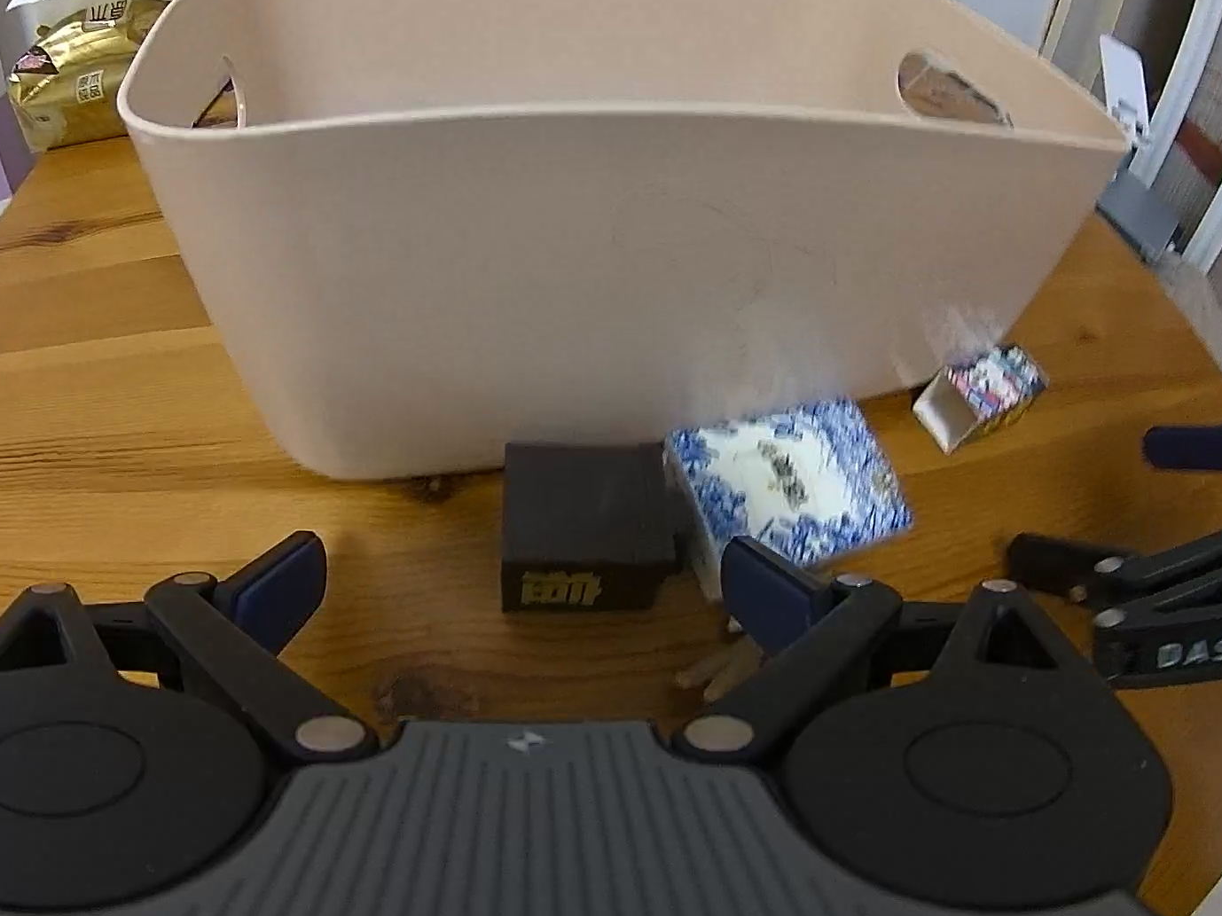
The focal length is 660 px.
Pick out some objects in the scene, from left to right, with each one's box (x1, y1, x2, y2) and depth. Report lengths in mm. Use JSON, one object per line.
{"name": "black box", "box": [501, 443, 679, 611], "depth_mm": 144}
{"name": "small colorful box", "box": [666, 400, 913, 600], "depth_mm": 163}
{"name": "small colorful box", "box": [913, 344, 1047, 454], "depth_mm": 184}

